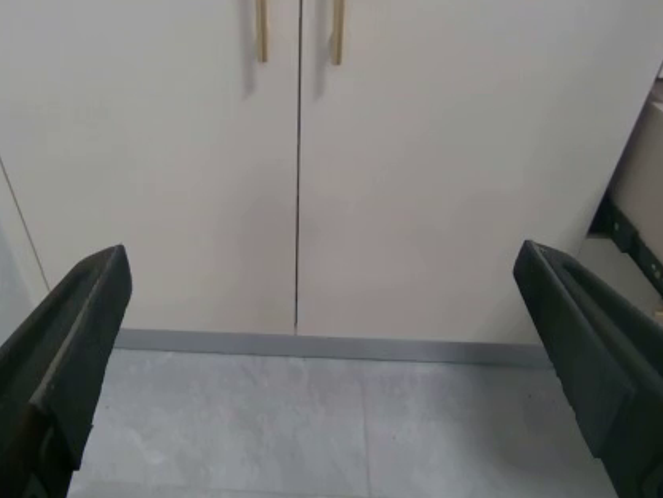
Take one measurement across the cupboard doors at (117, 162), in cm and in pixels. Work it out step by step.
Physical span ~ 40.2 cm
Endpoints: (3, 162), (296, 162)
Span in the image = 296 - 3 = 293 px
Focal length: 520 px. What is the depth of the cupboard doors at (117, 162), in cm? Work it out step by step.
Depth = focal length * physical span / span in the image = 520 * 40.2 / 293 = 71.3 cm
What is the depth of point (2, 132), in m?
0.684
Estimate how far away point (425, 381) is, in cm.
98.7
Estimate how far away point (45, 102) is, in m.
0.656
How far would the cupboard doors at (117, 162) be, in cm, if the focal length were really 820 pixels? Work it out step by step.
Depth = focal length * physical span / span in the image = 820 * 40.2 / 293 = 112.5 cm
